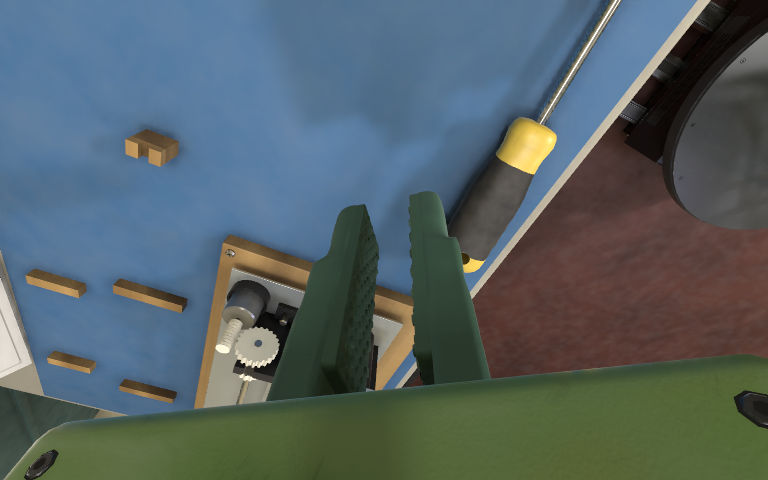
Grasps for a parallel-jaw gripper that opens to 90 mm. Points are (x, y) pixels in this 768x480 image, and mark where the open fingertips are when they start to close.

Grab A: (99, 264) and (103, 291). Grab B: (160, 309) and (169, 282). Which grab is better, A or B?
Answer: B

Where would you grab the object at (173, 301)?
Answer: [[137, 268], [165, 315]]

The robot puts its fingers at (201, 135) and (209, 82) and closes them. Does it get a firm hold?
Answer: No

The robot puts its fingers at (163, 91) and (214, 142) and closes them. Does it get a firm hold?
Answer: No

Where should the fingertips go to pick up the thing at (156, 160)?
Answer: [[134, 118], [183, 166]]

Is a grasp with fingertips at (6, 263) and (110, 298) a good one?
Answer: Yes

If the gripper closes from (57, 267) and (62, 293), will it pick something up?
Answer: Yes

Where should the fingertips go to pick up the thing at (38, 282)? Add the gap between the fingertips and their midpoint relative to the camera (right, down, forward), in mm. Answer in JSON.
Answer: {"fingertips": [[18, 266], [99, 295]], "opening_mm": 63, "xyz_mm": [-276, 35, 292]}

